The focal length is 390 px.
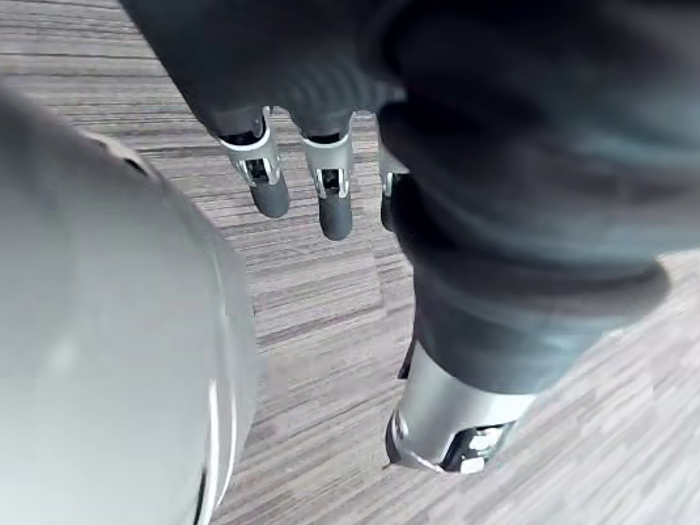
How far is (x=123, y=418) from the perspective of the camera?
0.076 m

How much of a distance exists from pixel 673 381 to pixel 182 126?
168.0cm

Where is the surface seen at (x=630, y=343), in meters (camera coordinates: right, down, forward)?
(0.876, 0.255, 1.159)

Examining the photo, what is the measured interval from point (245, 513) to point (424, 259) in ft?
1.970

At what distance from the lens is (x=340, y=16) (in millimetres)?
63

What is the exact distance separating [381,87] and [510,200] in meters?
0.035

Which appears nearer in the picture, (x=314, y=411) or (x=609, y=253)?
(x=609, y=253)

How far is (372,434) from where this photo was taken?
2.154ft

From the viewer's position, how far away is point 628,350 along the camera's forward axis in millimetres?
1152

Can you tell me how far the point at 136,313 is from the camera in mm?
85

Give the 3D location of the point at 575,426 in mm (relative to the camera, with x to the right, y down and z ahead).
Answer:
(594, 433, 976)

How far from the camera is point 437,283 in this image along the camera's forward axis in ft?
0.232

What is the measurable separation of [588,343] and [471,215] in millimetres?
43

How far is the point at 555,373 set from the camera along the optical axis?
9.4 centimetres

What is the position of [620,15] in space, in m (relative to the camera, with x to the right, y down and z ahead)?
(0.029, -0.027, 0.042)

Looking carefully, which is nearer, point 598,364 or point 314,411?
point 314,411

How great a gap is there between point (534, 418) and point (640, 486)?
613 mm

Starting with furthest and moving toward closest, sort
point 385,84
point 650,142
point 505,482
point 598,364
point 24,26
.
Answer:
point 598,364, point 505,482, point 24,26, point 385,84, point 650,142

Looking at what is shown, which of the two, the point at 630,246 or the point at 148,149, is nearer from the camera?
the point at 630,246

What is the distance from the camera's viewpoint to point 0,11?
479 mm

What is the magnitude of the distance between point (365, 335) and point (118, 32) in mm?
531

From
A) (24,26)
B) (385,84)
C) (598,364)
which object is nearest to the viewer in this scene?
(385,84)

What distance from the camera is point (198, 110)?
0.104 metres
